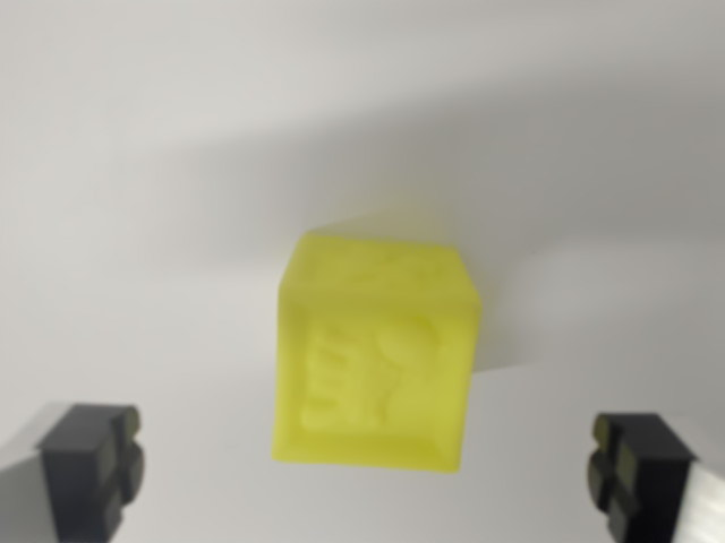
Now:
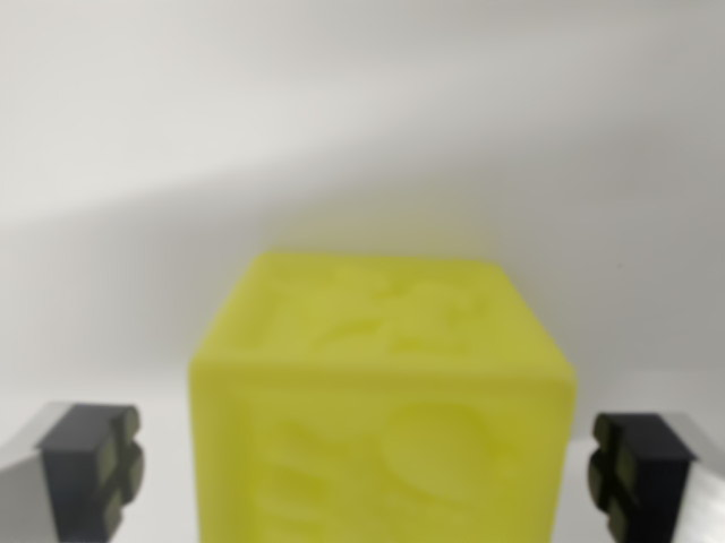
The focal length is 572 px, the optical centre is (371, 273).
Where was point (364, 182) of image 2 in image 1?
[371, 192]
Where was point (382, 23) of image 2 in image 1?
[386, 93]
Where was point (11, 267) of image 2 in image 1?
[138, 237]
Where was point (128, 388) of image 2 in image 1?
[208, 321]
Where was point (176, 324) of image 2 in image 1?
[243, 279]
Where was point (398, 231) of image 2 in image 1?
[391, 224]
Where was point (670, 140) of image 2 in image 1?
[566, 173]
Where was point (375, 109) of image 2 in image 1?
[380, 146]
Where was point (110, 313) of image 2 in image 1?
[200, 270]
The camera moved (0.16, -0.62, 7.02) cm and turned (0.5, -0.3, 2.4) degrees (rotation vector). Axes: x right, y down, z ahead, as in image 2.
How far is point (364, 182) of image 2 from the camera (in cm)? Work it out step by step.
In image 1: (371, 192)
Lens distortion: small
With the camera's turn undone = (371, 192) rotated by (-0.5, 0.3, -2.4) degrees = (371, 197)
Parallax in y = 197 - 182 = 15 px
Pixels from centre = 197 - 273 = -76 px
Depth = (focal length · move down - pixels from centre · move ahead) / parallax = (572 · (-0.62) - (-76) · 7.02) / 15 = (-354.64 - (-533.52)) / 15 = 178.88 / 15 = 11.9 cm
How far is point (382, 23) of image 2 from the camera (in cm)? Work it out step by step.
In image 1: (386, 93)
Lens distortion: small
With the camera's turn undone = (386, 93) rotated by (-0.5, 0.3, -2.4) degrees = (382, 98)
Parallax in y = 98 - 23 = 75 px
Pixels from centre = 98 - 273 = -175 px
Depth = (focal length · move down - pixels from centre · move ahead) / parallax = (572 · (-0.62) - (-175) · 7.02) / 75 = (-354.64 - (-1228.5)) / 75 = 873.86 / 75 = 11.7 cm
